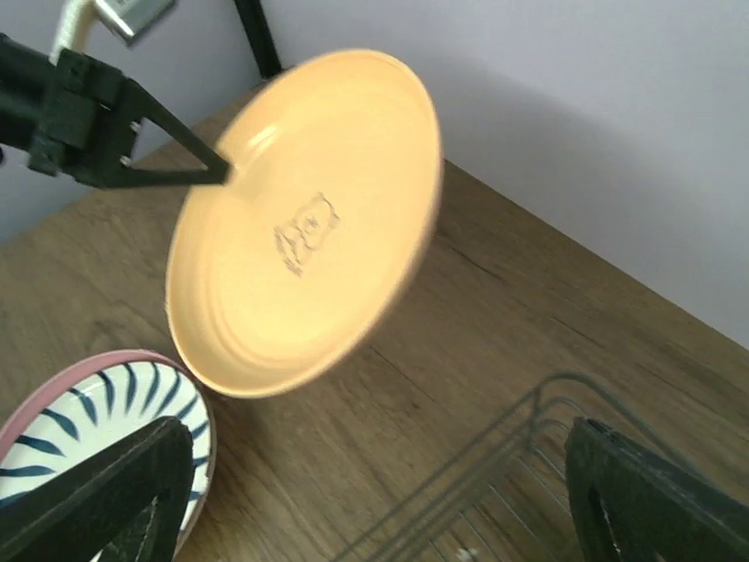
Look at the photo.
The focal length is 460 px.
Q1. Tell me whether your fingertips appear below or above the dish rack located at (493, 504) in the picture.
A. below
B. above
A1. B. above

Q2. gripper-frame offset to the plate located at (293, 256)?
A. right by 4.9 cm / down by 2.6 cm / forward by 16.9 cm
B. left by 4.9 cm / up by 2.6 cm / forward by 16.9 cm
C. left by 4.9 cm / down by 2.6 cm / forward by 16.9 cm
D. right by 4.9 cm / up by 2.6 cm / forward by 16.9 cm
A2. C. left by 4.9 cm / down by 2.6 cm / forward by 16.9 cm

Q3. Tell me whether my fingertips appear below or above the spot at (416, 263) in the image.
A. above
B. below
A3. B. below

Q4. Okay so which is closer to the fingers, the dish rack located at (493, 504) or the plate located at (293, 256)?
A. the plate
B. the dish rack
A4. A. the plate

